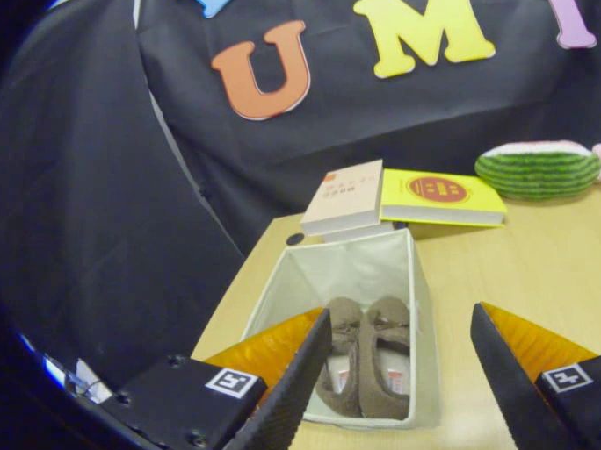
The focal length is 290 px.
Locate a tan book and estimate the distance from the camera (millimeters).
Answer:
(346,196), 610 millimeters

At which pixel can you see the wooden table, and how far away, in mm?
(599,265), 267 mm

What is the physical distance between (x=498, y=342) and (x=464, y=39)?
83.9cm

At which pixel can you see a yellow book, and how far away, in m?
(442,196), 0.523 m

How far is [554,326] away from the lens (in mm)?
253

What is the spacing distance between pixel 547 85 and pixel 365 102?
1.824ft

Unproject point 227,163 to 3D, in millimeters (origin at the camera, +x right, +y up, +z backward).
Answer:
(-266, 232, -965)

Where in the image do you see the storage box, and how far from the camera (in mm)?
(344,274), 415 mm

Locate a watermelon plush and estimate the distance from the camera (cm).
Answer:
(538,170), 42.3 cm

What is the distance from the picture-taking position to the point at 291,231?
0.849 meters

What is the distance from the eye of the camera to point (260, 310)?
0.330 meters

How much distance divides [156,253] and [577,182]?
3.816ft

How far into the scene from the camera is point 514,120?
596mm

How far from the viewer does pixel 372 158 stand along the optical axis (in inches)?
31.70

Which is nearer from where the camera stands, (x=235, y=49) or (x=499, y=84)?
(x=499, y=84)

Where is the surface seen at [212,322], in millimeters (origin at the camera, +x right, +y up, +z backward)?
(-225, -257, -628)

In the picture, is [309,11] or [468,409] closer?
[468,409]

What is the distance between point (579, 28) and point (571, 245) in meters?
0.790

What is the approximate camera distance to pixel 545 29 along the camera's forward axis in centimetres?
39.5

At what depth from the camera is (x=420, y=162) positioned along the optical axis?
30.04 inches

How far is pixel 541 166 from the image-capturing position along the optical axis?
414 millimetres

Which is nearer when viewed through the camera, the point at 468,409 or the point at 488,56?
the point at 468,409
